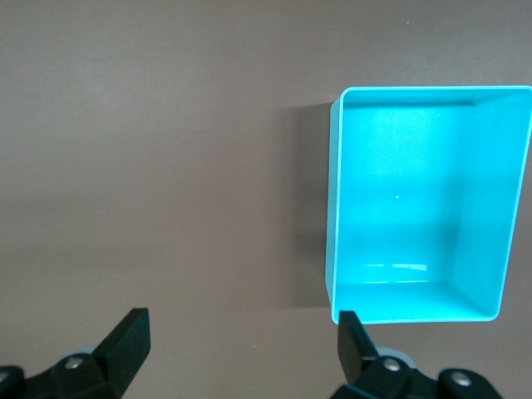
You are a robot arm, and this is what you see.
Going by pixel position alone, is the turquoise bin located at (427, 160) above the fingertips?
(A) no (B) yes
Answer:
(B) yes
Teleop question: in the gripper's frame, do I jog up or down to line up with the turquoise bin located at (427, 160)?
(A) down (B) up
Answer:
(B) up
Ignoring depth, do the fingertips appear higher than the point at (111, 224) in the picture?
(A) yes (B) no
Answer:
(B) no
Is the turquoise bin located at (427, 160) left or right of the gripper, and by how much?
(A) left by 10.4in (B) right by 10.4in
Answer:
(B) right by 10.4in
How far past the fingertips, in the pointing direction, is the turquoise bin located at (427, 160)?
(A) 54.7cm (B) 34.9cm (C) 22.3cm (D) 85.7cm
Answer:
(B) 34.9cm
